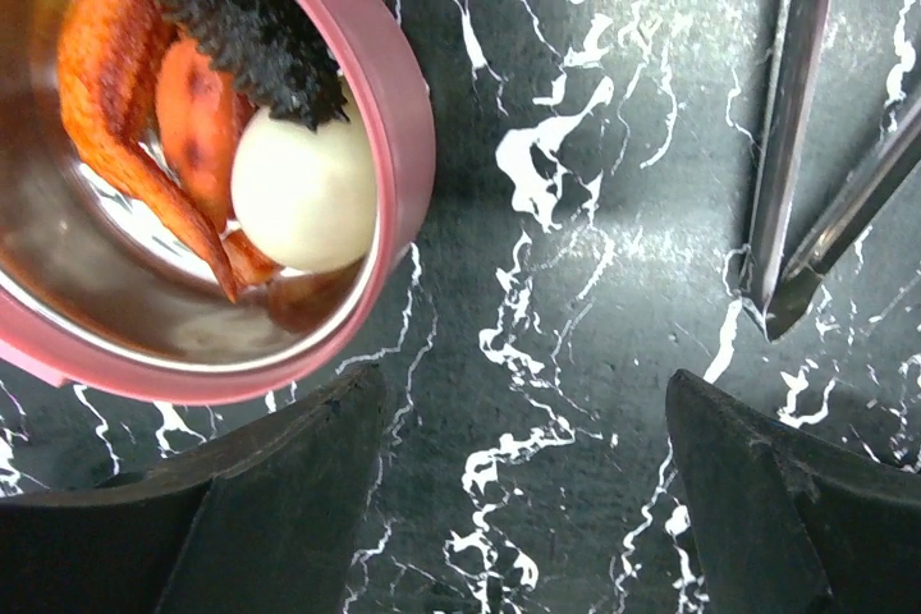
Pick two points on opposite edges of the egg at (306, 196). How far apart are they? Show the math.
Real span: about 4.6 cm
Edge pixels: (286, 121), (327, 271)
Span in the image = sqrt((327 - 286)^2 + (271 - 121)^2) = 156 px
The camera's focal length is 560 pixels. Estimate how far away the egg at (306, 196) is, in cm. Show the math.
Depth = focal length * real span / span in the image = 560 * 4.6 / 156 = 16.5 cm
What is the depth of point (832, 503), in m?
0.068
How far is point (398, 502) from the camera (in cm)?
28.4
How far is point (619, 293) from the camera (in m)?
0.227
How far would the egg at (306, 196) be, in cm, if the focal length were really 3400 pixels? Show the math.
Depth = focal length * real span / span in the image = 3400 * 4.6 / 156 = 100.3 cm
